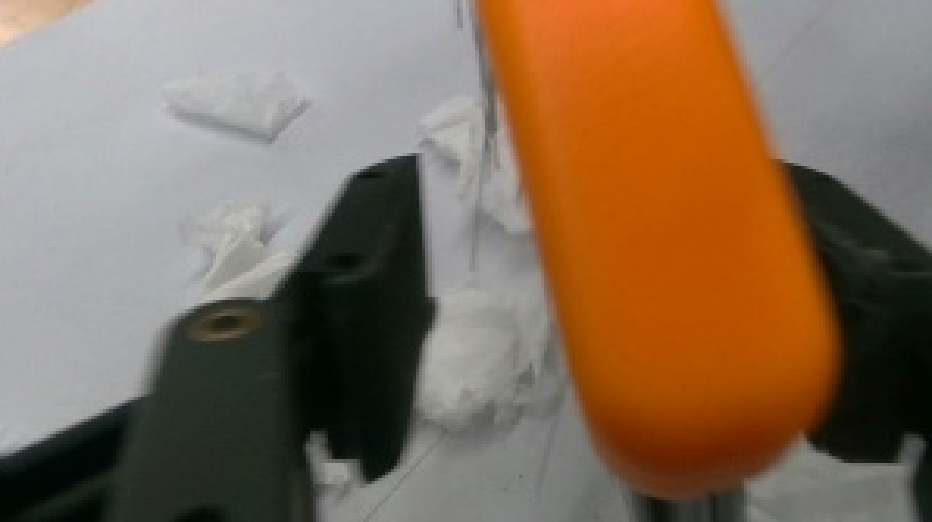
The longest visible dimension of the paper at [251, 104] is 0.051m.
